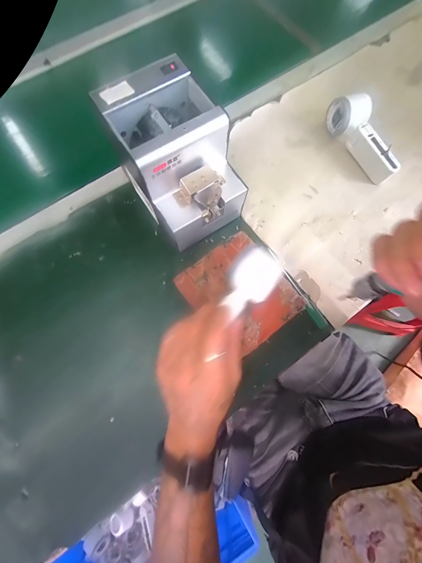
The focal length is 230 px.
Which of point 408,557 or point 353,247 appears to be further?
point 353,247

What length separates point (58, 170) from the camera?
1124mm

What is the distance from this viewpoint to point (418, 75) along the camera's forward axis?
471 mm

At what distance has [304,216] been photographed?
0.392 meters

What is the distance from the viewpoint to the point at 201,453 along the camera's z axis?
0.247 meters

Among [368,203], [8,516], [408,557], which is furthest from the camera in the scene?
[368,203]

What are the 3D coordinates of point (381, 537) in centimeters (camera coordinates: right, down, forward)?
(14.3, 21.4, 19.2)

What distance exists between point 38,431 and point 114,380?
0.358ft

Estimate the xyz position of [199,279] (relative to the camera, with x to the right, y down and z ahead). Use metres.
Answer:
(-0.017, -0.002, 0.327)

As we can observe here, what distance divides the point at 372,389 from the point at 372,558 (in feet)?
0.940

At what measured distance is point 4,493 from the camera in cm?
29.1

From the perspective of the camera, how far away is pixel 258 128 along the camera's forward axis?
43.0 centimetres

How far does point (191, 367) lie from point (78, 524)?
266 mm

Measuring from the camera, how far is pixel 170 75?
279mm

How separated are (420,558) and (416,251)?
22.4cm

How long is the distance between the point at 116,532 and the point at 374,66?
50.88 inches

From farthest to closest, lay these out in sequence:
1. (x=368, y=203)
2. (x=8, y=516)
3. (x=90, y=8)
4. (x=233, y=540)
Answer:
(x=90, y=8), (x=233, y=540), (x=368, y=203), (x=8, y=516)

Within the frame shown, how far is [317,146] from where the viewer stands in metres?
0.430

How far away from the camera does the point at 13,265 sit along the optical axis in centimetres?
35.9

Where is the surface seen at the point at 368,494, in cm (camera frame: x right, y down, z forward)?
(15.8, 21.3, 23.0)

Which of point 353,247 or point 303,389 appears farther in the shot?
point 303,389

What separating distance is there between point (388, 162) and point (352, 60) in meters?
0.251

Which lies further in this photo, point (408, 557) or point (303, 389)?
point (303, 389)
